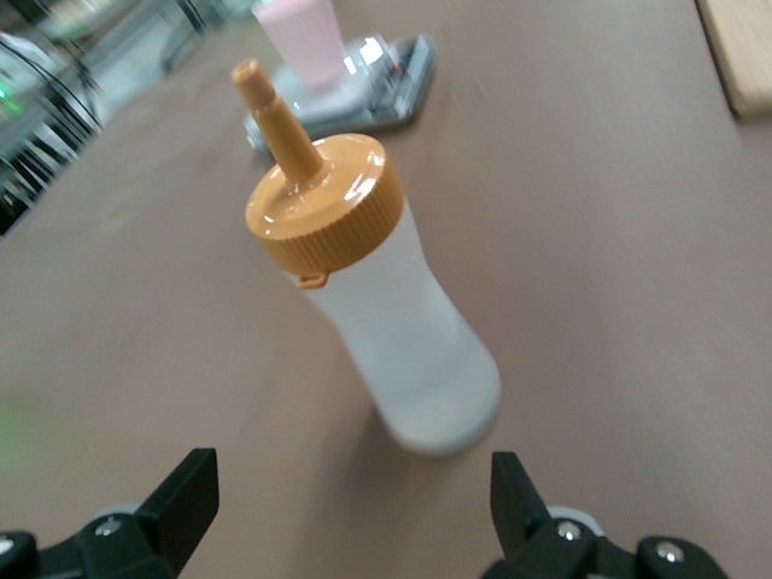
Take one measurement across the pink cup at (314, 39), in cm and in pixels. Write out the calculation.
Actual span: about 6.4 cm
Endpoints: (279, 50), (339, 32)
Span in pixels = sqrt((339 - 279)^2 + (50 - 32)^2) = 63 px
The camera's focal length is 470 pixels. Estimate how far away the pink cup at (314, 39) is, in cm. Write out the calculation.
Distance from the camera = focal length * actual span / span in pixels = 470 * 6.4 / 63 = 47.7 cm
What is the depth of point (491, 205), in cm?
35.2
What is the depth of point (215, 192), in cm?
52.3
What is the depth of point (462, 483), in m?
0.24
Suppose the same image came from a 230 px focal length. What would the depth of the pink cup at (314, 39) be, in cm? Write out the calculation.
Distance from the camera = focal length * actual span / span in pixels = 230 * 6.4 / 63 = 23.4 cm
